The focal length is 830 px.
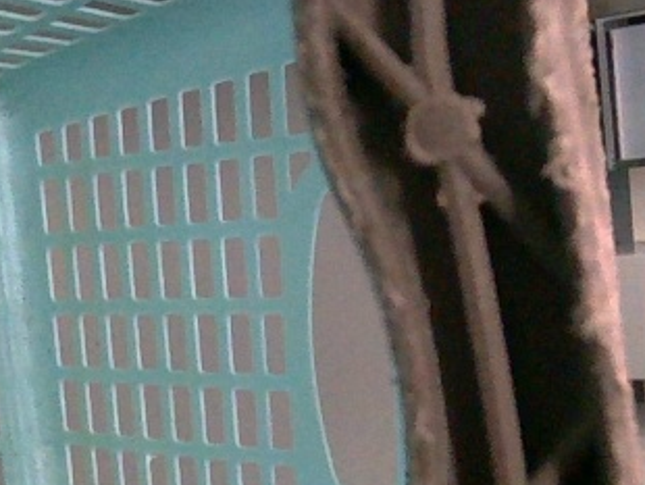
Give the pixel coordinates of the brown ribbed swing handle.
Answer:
(498, 346)

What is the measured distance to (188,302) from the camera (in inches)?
12.10

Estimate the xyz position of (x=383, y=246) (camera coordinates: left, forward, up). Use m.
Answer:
(-0.006, 0.078, 0.000)

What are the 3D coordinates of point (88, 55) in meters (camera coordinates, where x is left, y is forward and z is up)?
(0.083, 0.311, 0.066)

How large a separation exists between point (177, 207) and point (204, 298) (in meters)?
0.034

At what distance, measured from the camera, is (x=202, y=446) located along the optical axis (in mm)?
308

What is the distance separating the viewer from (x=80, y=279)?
0.336 meters

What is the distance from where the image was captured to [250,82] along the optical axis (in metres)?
0.282

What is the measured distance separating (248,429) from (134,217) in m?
0.090

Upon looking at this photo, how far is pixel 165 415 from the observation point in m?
0.317

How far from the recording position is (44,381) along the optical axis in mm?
349

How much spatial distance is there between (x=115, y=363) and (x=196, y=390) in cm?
4.1

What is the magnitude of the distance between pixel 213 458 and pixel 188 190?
99mm

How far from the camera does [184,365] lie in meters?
0.310

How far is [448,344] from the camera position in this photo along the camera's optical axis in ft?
0.254
